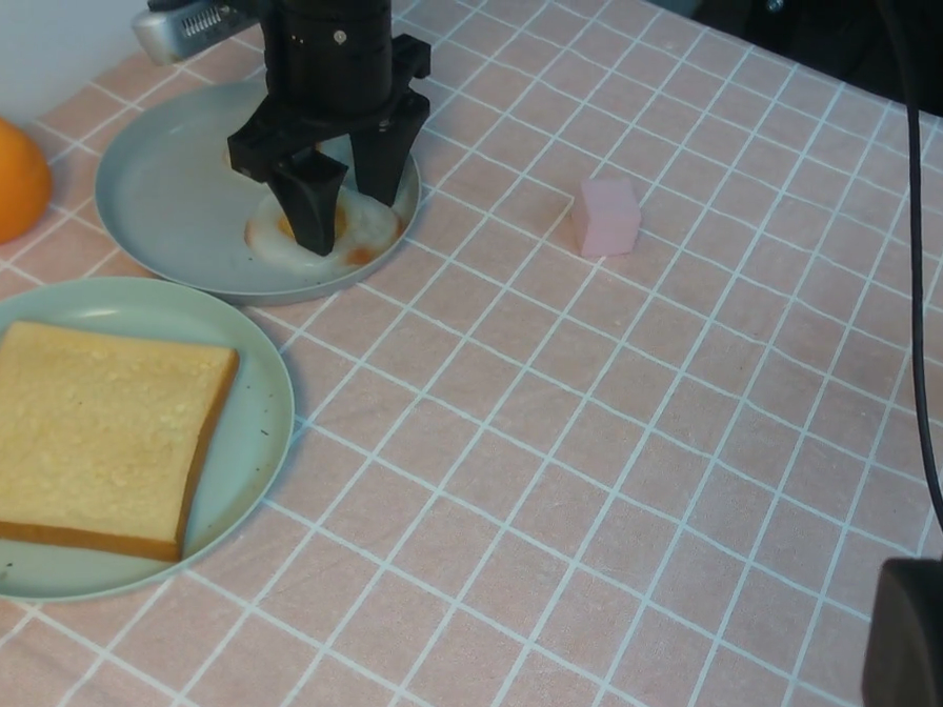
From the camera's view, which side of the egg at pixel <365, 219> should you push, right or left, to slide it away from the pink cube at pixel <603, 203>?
right
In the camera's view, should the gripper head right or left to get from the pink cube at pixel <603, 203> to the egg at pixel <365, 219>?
left
